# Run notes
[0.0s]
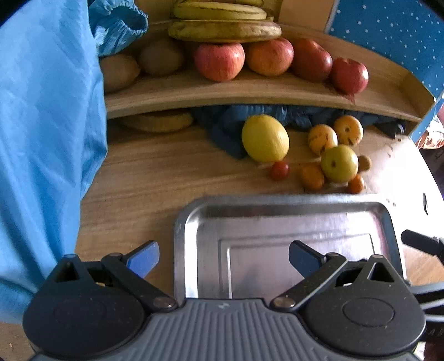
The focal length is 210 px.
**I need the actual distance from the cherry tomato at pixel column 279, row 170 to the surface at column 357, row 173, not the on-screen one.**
About 5.7 inches

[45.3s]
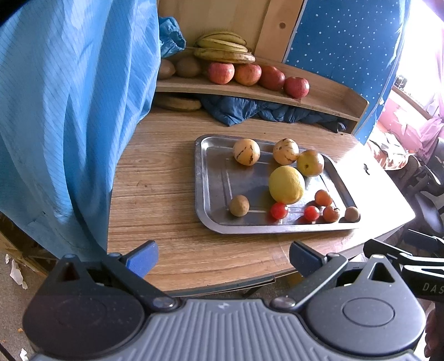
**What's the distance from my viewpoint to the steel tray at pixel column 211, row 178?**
About 12.3 inches

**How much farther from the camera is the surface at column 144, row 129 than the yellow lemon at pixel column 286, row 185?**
About 3.5 inches

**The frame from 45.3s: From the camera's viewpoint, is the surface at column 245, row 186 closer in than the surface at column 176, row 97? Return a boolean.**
True

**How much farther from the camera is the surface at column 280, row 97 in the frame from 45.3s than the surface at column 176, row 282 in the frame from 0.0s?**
11.0 inches

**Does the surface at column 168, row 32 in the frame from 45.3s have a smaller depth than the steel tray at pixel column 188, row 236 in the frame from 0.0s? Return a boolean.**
False

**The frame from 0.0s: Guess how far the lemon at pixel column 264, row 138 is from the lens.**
About 8.7 inches

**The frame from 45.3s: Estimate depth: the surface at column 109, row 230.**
About 8.6 inches

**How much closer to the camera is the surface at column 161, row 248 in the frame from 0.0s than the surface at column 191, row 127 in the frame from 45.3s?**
7.7 inches

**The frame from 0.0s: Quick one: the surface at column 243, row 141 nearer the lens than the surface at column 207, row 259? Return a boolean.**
False

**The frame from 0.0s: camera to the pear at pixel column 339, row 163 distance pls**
About 8.5 inches

